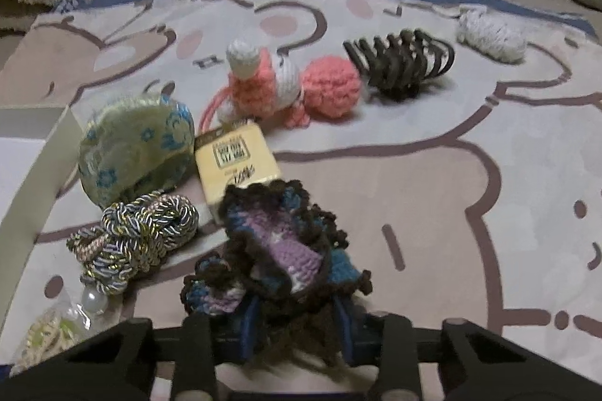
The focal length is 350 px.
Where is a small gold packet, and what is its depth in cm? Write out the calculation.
Position in the image: (235, 155)
Opposite edges: (201, 182), (270, 150)
Span in pixels = sqrt((270 - 201)**2 + (182 - 150)**2) = 76 px
Actual span ~ 5.2 cm
Distance from the camera = focal length * actual span / span in pixels = 350 * 5.2 / 76 = 23.9 cm
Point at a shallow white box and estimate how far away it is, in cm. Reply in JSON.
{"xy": [12, 153], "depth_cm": 30.6}
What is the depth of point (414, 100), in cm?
29.8
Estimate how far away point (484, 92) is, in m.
0.297
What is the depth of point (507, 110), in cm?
28.1
